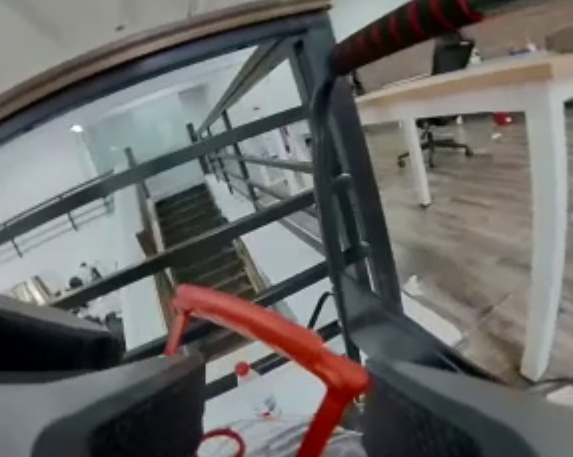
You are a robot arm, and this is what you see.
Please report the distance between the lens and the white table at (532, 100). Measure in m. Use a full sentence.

The distance between the camera and the white table at (532, 100) comes out to 0.40 metres.

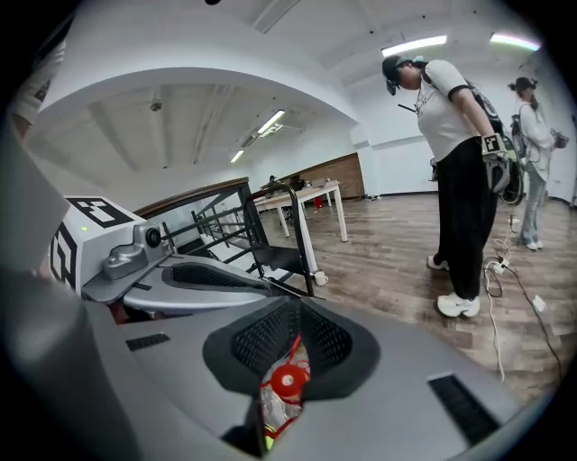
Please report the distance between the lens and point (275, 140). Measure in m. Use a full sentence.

The distance between the camera and point (275, 140) comes out to 5.00 metres.

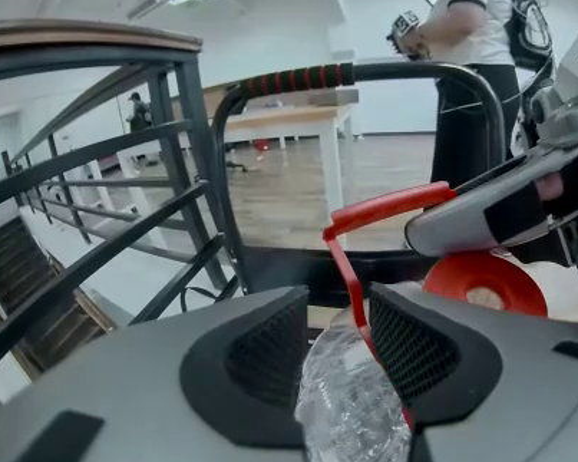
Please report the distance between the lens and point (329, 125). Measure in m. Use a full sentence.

The distance between the camera and point (329, 125) comes out to 0.60 metres.

